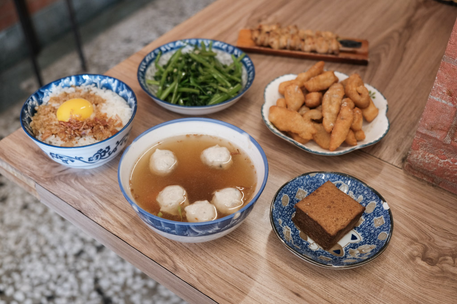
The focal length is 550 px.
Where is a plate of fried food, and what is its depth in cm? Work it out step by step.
Position in the image: (325, 111)
Edge pixels: (264, 102), (388, 121)
Size in the image = sqrt((388 - 264)^2 + (121 - 102)^2) = 125 px
Actual size ≈ 15.3 cm
Depth = focal length * actual size / size in the image = 550 * 15.3 / 125 = 67.3 cm
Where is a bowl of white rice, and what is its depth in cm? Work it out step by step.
Position in the image: (80, 119)
Edge pixels: (22, 126), (135, 112)
Size in the image = sqrt((135 - 22)^2 + (126 - 112)^2) = 114 px
Actual size ≈ 13.2 cm
Depth = focal length * actual size / size in the image = 550 * 13.2 / 114 = 63.7 cm
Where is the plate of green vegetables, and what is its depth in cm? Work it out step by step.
Position in the image: (195, 75)
Edge pixels: (138, 77), (255, 74)
Size in the image = sqrt((255 - 138)^2 + (77 - 74)^2) = 117 px
Actual size ≈ 15.4 cm
Depth = focal length * actual size / size in the image = 550 * 15.4 / 117 = 72.4 cm
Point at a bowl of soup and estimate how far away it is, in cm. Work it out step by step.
Position in the image: (193, 177)
Edge pixels: (118, 182), (267, 173)
Size in the image = sqrt((267 - 118)^2 + (182 - 173)^2) = 149 px
Actual size ≈ 15.7 cm
Depth = focal length * actual size / size in the image = 550 * 15.7 / 149 = 58.0 cm
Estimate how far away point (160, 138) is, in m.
0.610
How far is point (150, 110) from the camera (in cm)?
71.5
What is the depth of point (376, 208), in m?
0.579
